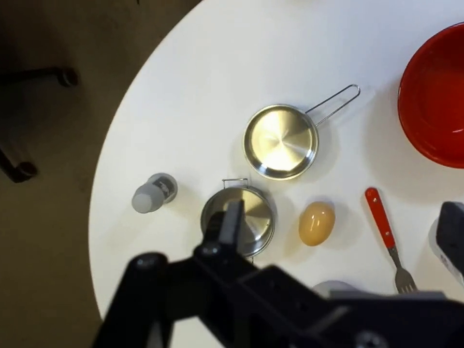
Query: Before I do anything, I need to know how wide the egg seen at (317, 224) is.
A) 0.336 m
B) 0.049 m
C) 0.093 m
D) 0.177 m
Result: B
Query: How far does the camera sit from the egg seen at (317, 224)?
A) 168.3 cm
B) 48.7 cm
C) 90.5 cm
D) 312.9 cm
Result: B
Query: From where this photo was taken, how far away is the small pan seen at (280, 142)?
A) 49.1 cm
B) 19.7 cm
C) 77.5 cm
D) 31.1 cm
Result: A
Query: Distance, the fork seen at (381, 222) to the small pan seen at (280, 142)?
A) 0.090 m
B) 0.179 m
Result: B
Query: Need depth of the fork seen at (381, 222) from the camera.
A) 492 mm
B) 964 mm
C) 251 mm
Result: A
